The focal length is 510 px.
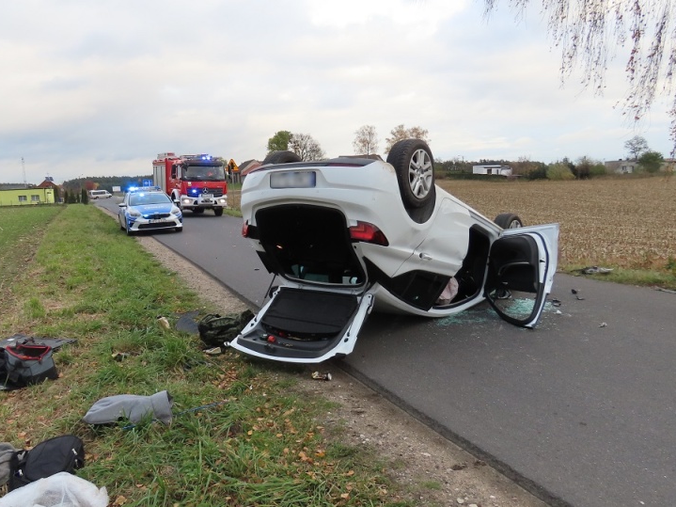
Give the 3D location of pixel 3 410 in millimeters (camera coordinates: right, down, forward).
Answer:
(-2640, 1238, 3953)

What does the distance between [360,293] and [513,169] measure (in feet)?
231

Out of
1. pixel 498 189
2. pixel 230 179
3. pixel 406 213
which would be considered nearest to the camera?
pixel 406 213

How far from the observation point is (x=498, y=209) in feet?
101

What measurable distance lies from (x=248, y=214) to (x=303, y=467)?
9.25 feet

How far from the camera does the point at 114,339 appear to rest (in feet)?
18.0

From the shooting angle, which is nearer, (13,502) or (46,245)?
(13,502)

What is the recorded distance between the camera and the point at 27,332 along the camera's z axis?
238 inches

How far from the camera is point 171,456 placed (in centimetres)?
319

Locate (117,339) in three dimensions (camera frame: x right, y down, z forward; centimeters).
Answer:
(-237, 92, 544)

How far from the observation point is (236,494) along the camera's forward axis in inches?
113

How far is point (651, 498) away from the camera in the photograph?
2.85 metres

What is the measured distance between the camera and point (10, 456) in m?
3.16

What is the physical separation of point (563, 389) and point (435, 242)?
185 centimetres

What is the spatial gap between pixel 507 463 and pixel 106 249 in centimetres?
1192

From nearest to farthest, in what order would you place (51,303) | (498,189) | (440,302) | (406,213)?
(406,213)
(440,302)
(51,303)
(498,189)

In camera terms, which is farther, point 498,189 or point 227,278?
point 498,189

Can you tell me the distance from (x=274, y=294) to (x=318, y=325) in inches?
33.4

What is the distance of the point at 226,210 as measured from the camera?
2723 centimetres

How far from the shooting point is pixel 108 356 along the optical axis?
16.3 ft

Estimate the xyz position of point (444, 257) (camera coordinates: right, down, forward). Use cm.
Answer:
(113, 4, 554)

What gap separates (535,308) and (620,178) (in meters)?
64.8

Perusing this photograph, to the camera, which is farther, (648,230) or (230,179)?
(230,179)
